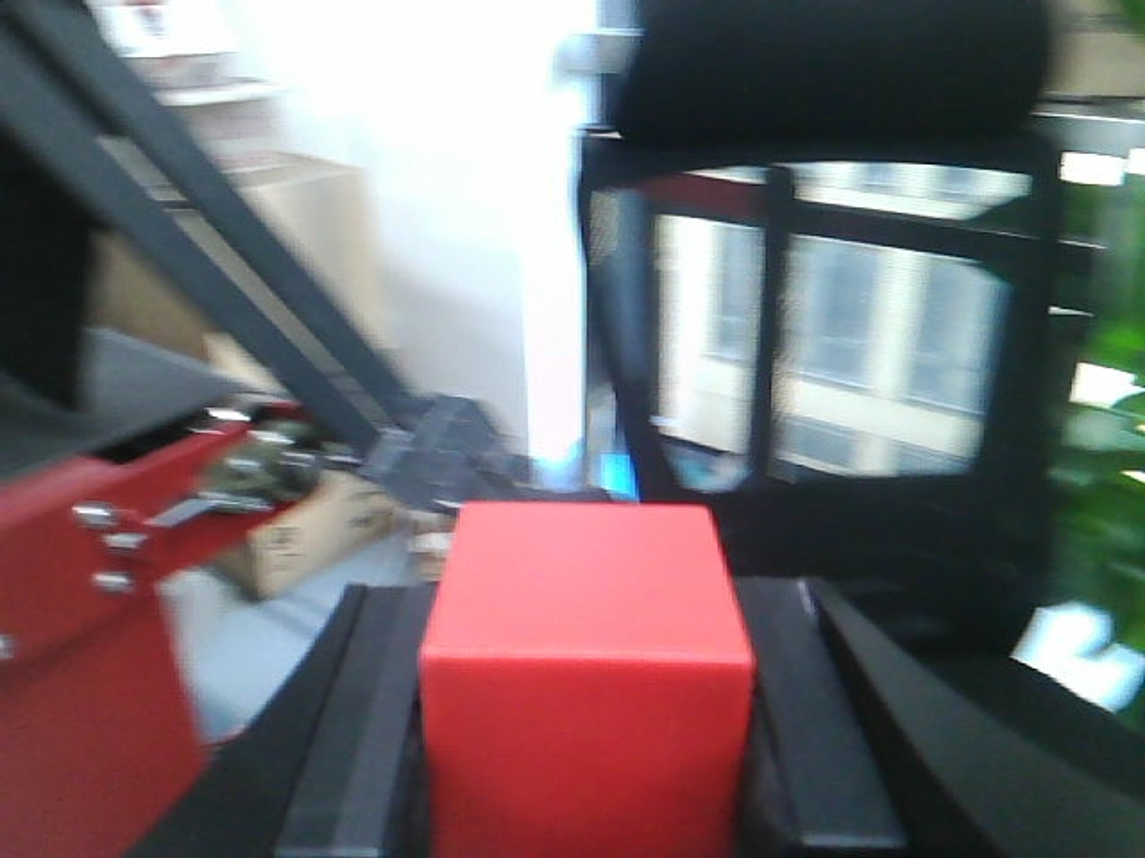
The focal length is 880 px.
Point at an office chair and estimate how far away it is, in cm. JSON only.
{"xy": [823, 74], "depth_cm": 76.8}
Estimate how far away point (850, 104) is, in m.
0.786
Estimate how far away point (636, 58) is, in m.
0.739
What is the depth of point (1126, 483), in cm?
97.8
